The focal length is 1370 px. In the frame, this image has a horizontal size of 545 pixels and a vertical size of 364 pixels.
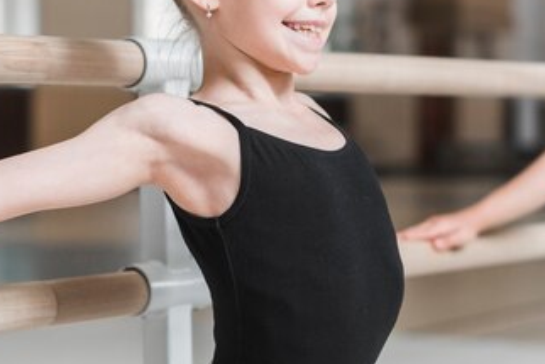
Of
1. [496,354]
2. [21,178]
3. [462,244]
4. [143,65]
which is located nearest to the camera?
[21,178]

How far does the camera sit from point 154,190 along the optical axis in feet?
3.96

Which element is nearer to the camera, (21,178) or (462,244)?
(21,178)

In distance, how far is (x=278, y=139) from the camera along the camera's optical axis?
3.21 feet

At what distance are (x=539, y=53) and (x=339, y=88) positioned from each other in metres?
6.73

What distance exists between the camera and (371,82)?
1.36 m

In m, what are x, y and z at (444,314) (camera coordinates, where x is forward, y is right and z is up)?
(5.04, 0.63, -0.49)

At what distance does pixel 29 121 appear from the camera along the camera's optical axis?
7.79 meters

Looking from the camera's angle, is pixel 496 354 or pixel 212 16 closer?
pixel 212 16

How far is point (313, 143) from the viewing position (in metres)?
1.01

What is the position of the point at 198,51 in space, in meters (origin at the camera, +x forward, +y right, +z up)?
(1.18, -0.06, 0.11)

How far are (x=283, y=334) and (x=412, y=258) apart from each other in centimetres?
39

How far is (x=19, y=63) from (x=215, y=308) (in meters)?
0.23

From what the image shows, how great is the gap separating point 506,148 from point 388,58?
256 inches

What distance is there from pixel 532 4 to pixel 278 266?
7257mm

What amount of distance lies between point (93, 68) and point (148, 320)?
0.25 meters

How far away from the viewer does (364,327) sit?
3.31ft

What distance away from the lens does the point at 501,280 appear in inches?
233

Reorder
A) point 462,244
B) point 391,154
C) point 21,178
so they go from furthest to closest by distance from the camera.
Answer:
1. point 391,154
2. point 462,244
3. point 21,178

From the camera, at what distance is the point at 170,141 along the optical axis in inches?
37.1

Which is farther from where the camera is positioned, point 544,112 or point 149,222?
point 544,112

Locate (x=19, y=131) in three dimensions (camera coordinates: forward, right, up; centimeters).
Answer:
(781, -144, 29)

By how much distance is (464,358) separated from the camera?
403cm
